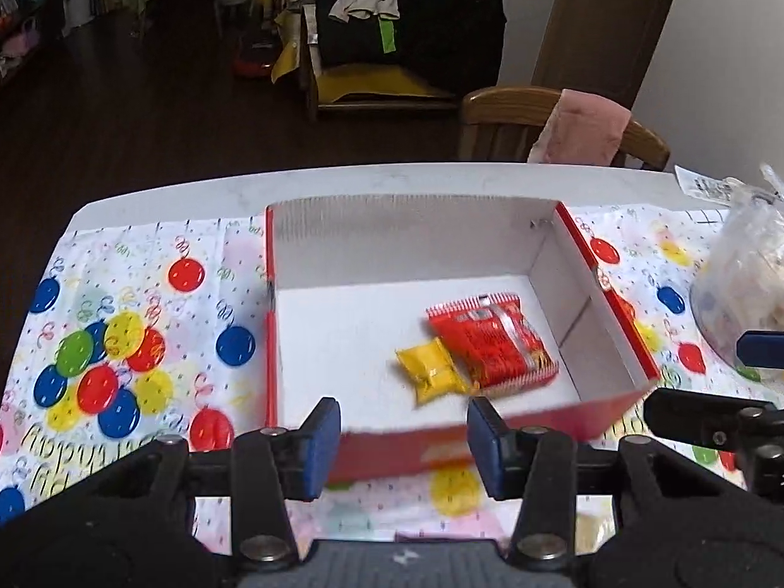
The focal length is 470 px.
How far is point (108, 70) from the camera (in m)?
2.352
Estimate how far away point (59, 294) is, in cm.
41.7
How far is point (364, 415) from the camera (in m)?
0.386
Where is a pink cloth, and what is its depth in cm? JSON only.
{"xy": [580, 134], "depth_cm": 86.2}
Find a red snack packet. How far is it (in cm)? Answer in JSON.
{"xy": [489, 343], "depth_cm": 41.3}
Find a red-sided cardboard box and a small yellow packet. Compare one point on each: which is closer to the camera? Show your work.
Red-sided cardboard box: at (612, 415), depth ≈ 34.2 cm
Small yellow packet: at (429, 374), depth ≈ 39.6 cm
Depths: 34.2 < 39.6
Answer: red-sided cardboard box
